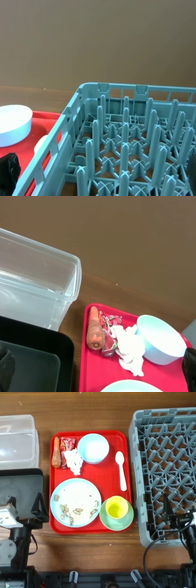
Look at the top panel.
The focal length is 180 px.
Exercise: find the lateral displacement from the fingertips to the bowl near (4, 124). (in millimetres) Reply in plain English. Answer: To be in line with the bowl near (4, 124), the fingertips should slide 240 mm to the left.
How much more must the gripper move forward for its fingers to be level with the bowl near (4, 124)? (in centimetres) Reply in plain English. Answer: Projected onto the approach axis, the distance from the fingertips to the bowl near (4, 124) comes to 28.4 cm.
